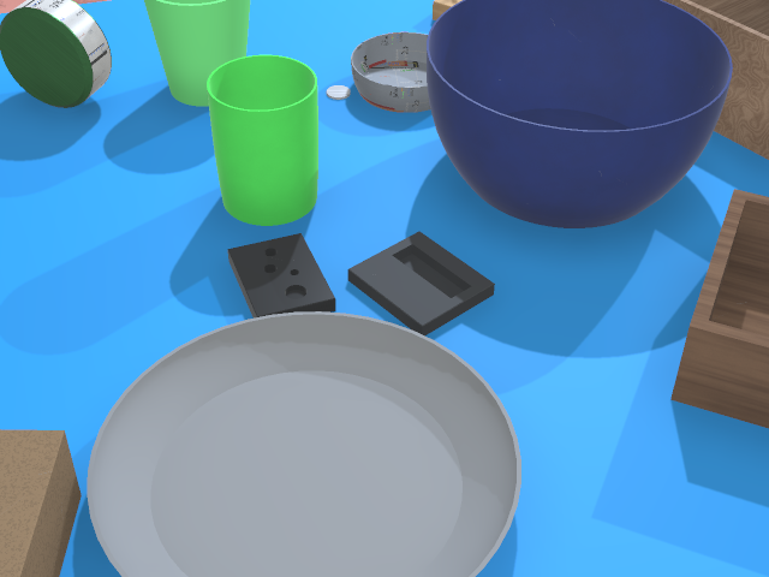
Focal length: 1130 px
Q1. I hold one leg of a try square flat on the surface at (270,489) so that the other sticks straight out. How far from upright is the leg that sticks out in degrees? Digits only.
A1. 0

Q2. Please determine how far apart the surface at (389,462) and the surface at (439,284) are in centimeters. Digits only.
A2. 15.6

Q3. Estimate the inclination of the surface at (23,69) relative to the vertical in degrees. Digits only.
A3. 0

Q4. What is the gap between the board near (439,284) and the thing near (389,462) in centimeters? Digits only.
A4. 2.4

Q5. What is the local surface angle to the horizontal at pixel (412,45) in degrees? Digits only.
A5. 82

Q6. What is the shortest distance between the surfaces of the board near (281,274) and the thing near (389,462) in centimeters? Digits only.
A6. 1.9

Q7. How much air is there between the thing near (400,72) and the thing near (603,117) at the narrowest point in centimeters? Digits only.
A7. 2.5

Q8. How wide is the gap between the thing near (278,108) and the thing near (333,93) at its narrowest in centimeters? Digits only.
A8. 10.7

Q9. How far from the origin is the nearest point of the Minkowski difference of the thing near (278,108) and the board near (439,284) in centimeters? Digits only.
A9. 7.3

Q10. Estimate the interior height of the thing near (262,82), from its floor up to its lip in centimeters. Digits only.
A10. 8.6

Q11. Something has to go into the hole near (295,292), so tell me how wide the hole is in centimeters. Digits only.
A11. 1.4

